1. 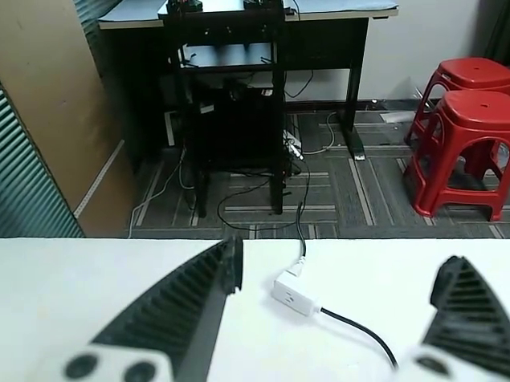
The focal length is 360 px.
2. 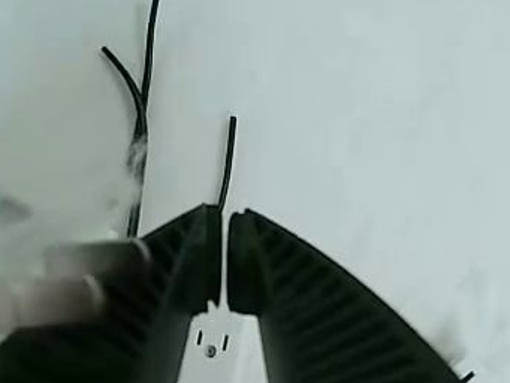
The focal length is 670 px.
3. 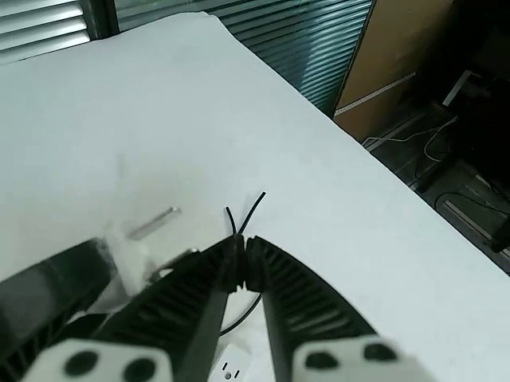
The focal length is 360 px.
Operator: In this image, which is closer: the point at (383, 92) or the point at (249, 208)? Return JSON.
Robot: {"answer": "point at (249, 208)"}
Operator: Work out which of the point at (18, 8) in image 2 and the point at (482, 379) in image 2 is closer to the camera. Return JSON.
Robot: {"answer": "point at (482, 379) in image 2"}
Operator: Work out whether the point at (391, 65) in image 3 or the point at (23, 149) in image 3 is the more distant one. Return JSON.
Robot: {"answer": "point at (391, 65) in image 3"}
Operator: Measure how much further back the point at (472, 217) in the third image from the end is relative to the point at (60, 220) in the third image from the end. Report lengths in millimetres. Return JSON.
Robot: {"answer_mm": 247}
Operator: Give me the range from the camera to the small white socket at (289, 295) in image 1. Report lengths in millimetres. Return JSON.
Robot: {"answer_mm": 386}
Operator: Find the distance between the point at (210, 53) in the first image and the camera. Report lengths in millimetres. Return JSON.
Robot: {"answer_mm": 1247}
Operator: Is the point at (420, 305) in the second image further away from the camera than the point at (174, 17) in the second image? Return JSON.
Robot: {"answer": false}
